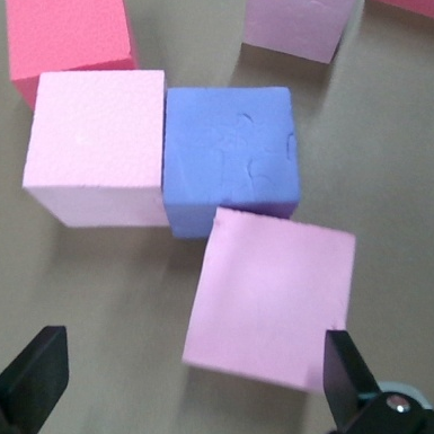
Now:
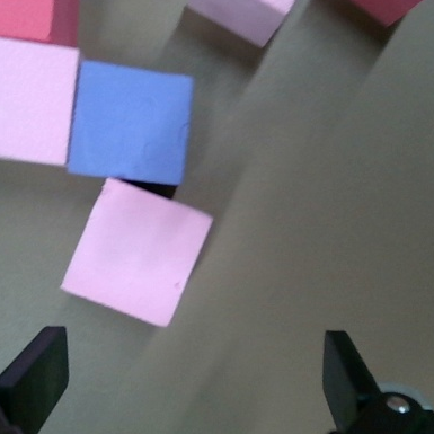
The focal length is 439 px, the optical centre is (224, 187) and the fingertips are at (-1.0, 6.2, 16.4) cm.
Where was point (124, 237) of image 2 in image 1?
[252, 277]
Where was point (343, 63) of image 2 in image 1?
[416, 62]
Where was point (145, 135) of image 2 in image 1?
[249, 152]
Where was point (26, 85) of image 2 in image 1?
[112, 110]
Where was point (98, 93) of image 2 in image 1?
[188, 116]
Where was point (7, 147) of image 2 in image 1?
[94, 176]
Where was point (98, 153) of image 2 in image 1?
[197, 178]
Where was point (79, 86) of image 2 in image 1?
[167, 111]
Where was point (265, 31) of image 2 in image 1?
[331, 37]
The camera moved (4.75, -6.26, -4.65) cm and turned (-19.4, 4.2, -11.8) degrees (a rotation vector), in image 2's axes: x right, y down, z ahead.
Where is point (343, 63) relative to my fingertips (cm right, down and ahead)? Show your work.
Match in image 1: (416, 62)
Lens distortion: small
Without the rotation = (416, 62) rotated by (19.4, -4.2, 11.8) degrees = (445, -67)
Parallax in y = -67 − 63 = -130 px
Pixels from centre = -67 − 187 = -254 px
Depth = (focal length × move down − pixels from centre × move ahead) / parallax = (439 × (-6.26) − (-254) × (-4.65)) / (-130) = (-2748.14 − 1181.1) / (-130) = -3929.24 / (-130) = 30.2 cm
Right of the camera = (x − centre x) × depth / focal length = (343 − 224) × 30.2 / 439 = 8.2 cm
Down from the camera = (y − centre y) × depth / focal length = (63 − 187) × 30.2 / 439 = -8.5 cm
From the fingertips = (right, down, depth) − fingertips = (8.2, -8.5, 30.2) − (-1.0, 6.2, 16.4) = (9.2, -14.7, 13.8) cm
Would closing now pinch that exact spot? no
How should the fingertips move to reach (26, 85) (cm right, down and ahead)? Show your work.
Match in image 1: (112, 110)
Lens distortion: small
Without the rotation = (112, 110) rotated by (19.4, -4.2, 11.8) degrees = (97, -93)
Parallax in y = -93 − 85 = -178 px
Pixels from centre = -93 − 187 = -280 px
Depth = (focal length × move down − pixels from centre × move ahead) / parallax = (439 × (-6.26) − (-280) × (-4.65)) / (-178) = (-2748.14 − 1302) / (-178) = -4050.14 / (-178) = 22.8 cm
Right of the camera ≈ -10.4 cm
Down from the camera ≈ -5.4 cm
From the fingertips = (right, down, depth) − fingertips = (-10.4, -5.4, 22.8) − (-1.0, 6.2, 16.4) = (-9.4, -11.6, 6.4) cm
Would closing now pinch that exact spot? no
